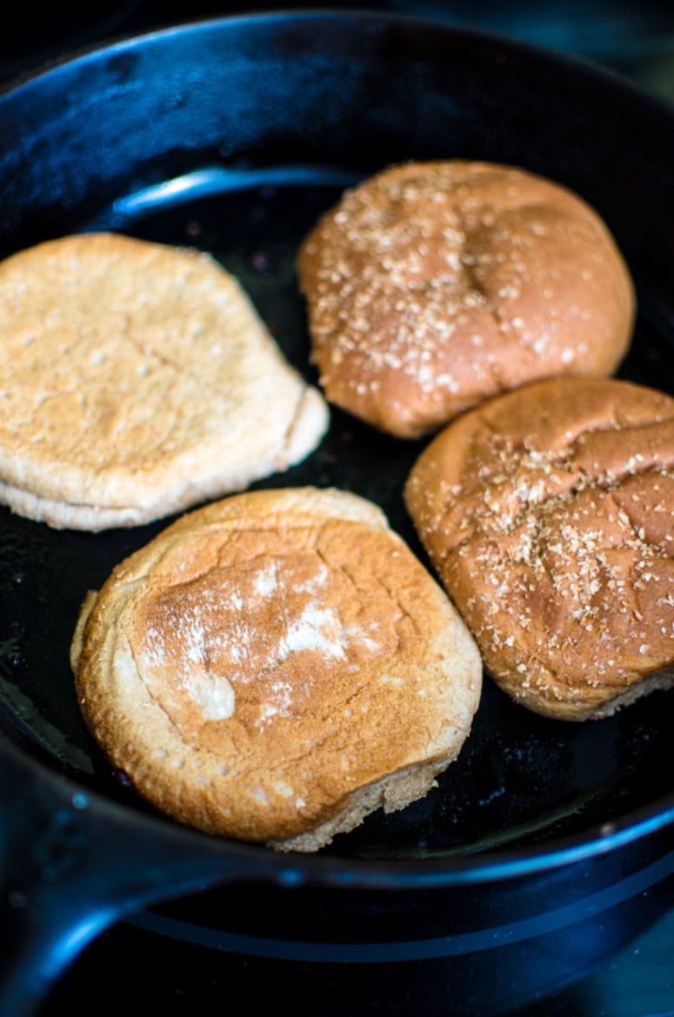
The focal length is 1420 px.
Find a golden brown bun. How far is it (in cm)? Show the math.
Position in the image: (276, 668)
Edge pixels: (71, 656), (481, 681)
Span in the image = √((481 − 71)² + (681 − 656)²) = 411 px
Physical span ≈ 10.2 cm
Distance = focal length × physical span ÷ span in the image = 1420 × 10.2 ÷ 411 = 35.2 cm
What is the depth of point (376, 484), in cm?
41.5
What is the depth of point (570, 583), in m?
0.365
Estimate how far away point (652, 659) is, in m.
0.355
